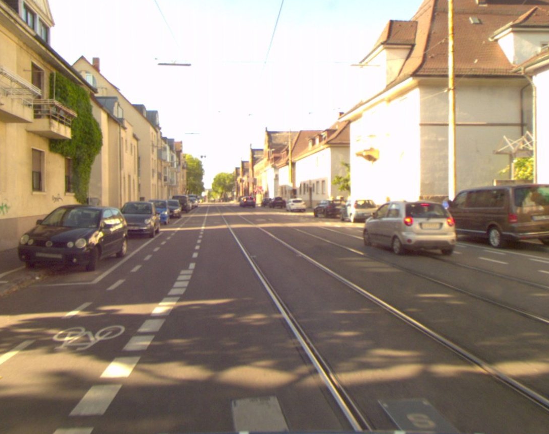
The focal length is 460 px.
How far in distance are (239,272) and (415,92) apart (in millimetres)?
21802

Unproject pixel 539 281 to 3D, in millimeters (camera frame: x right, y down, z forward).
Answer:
(5128, 1231, 9427)

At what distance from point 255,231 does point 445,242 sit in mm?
11276

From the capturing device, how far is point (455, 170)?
2394 cm

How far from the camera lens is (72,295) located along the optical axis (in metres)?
8.35

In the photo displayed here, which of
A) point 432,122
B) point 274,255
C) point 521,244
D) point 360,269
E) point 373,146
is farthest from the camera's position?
point 373,146

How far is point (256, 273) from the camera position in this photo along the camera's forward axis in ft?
33.9

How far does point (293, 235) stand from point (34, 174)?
10245 mm

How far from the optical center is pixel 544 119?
66.7 ft

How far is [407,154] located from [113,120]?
19.1 meters

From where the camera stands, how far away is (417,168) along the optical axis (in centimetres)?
2808

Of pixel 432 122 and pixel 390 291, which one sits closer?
pixel 390 291

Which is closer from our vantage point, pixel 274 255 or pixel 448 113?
pixel 274 255

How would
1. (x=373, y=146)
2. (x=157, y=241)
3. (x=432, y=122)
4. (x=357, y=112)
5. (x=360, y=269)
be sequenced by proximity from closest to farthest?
(x=360, y=269) < (x=157, y=241) < (x=432, y=122) < (x=373, y=146) < (x=357, y=112)

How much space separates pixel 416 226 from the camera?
11092mm

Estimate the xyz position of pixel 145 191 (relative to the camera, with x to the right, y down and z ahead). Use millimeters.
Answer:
(-13309, -2603, 46003)

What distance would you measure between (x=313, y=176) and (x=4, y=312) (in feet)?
165

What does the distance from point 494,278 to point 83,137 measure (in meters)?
16.9

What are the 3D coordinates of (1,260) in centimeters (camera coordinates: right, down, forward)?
(-742, 117, 1204)

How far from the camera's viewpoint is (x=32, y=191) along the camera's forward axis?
1547 centimetres

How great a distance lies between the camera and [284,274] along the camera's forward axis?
9863 mm

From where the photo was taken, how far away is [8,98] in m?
13.6
